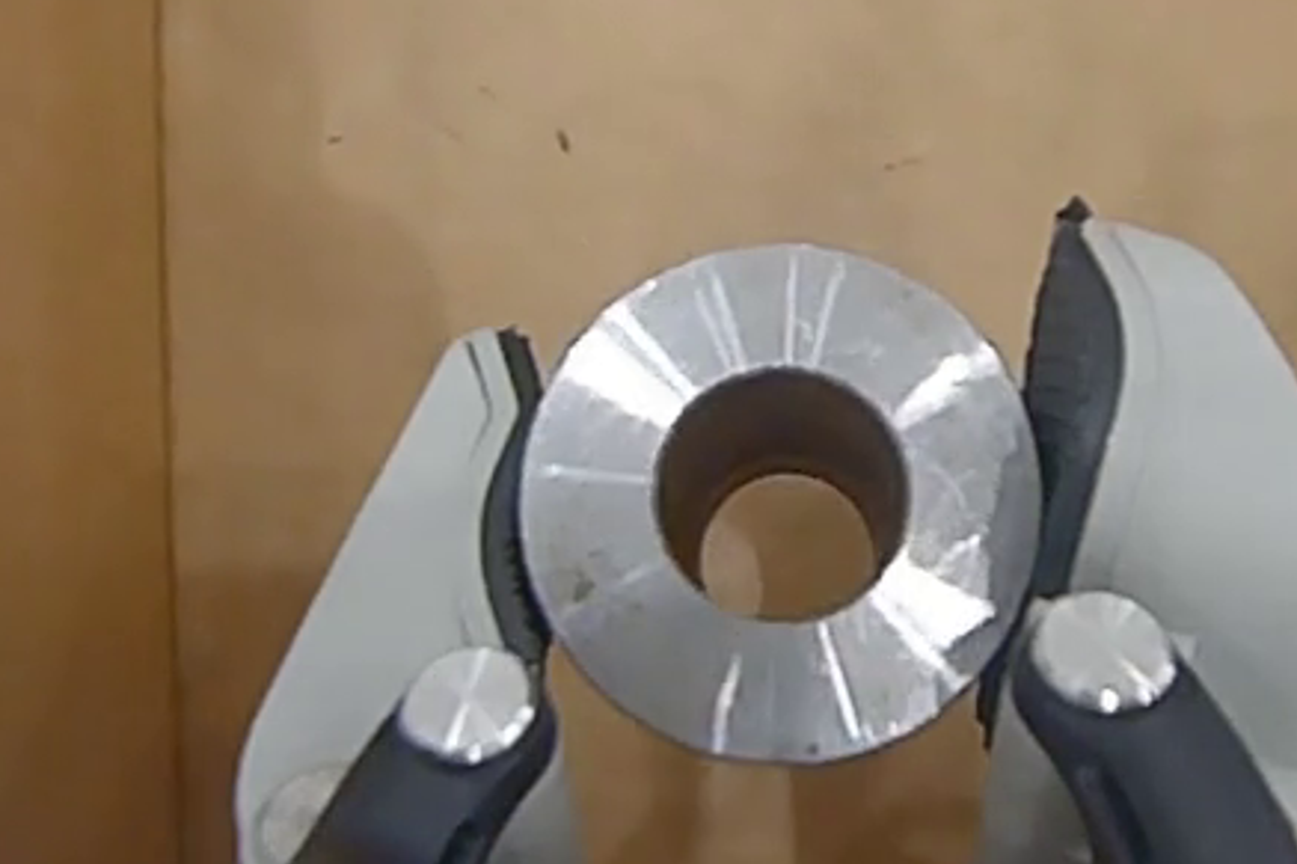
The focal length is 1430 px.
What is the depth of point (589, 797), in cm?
17.0
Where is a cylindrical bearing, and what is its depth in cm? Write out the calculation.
Position in the image: (731, 369)
Edge pixels: (520, 504), (1037, 504)
Size in pixels = 1037 - 520 = 517 px
Actual size ≈ 3.8 cm
Depth = focal length · actual size / size in pixels = 1430 · 3.8 / 517 = 10.5 cm
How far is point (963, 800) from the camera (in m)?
0.173
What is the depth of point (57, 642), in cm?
13.7
